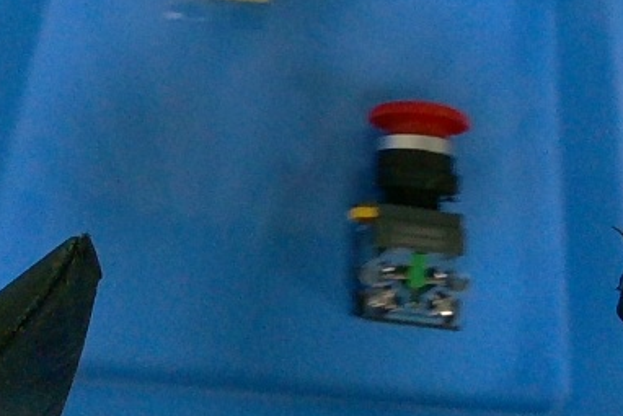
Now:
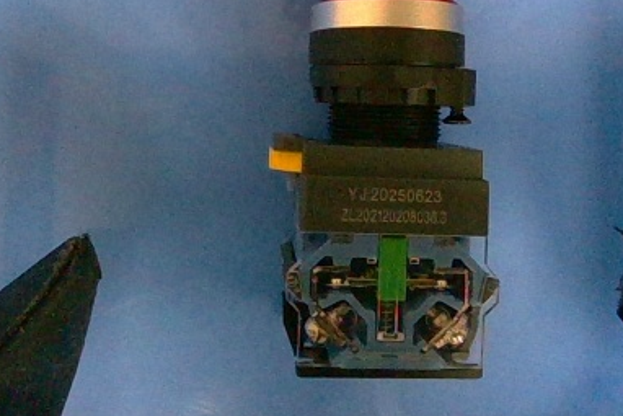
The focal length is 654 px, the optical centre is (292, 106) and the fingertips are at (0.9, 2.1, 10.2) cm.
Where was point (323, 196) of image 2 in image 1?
[386, 228]
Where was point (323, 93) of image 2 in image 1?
[382, 180]
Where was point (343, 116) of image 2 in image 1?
[391, 192]
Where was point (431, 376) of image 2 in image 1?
[434, 327]
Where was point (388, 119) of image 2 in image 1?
[416, 195]
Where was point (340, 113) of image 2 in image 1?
[389, 191]
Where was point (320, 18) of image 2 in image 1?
[383, 144]
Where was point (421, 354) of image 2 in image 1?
[430, 317]
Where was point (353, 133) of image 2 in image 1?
[397, 200]
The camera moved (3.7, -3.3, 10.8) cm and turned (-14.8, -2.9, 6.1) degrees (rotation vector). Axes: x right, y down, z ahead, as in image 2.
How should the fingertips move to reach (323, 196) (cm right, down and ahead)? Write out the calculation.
Same point in image 1: (386, 228)
Lens distortion: small
Corrected for the turn = (386, 228) rotated by (14.8, 2.9, -6.1) degrees = (422, 46)
Parallax in y = 46 - 196 = -150 px
Pixels from centre = 46 - 106 = -60 px
Depth = (focal length * move down - pixels from centre * move ahead) / parallax = (654 * (-3.3) - (-60) * 10.8) / (-150) = (-2158.2 - (-648)) / (-150) = -1510.2 / (-150) = 10.1 cm
Right of the camera = (x - centre x) * depth / focal length = (323 - 292) * 10.1 / 654 = 0.5 cm
Down from the camera = (y - centre y) * depth / focal length = (196 - 106) * 10.1 / 654 = 1.4 cm
From the fingertips = (right, down, depth) - fingertips = (0.5, 1.4, 10.1) - (0.9, 2.1, 10.2) = (-0.4, -0.7, -0.1) cm
If I closed now, would that point be between the fingertips? yes
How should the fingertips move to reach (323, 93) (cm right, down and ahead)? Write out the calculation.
Same point in image 1: (382, 180)
Lens distortion: small
Corrected for the turn = (382, 180) rotated by (14.8, 2.9, -6.1) degrees = (415, -2)
Parallax in y = -2 - 93 = -95 px
Pixels from centre = -2 - 106 = -108 px
Depth = (focal length * move down - pixels from centre * move ahead) / parallax = (654 * (-3.3) - (-108) * 10.8) / (-95) = (-2158.2 - (-1166.4)) / (-95) = -991.8 / (-95) = 10.4 cm
Right of the camera = (x - centre x) * depth / focal length = (323 - 292) * 10.4 / 654 = 0.5 cm
Down from the camera = (y - centre y) * depth / focal length = (93 - 106) * 10.4 / 654 = -0.2 cm
From the fingertips = (right, down, depth) - fingertips = (0.5, -0.2, 10.4) - (0.9, 2.1, 10.2) = (-0.4, -2.3, 0.2) cm
If I closed now, would that point be between the fingertips? no
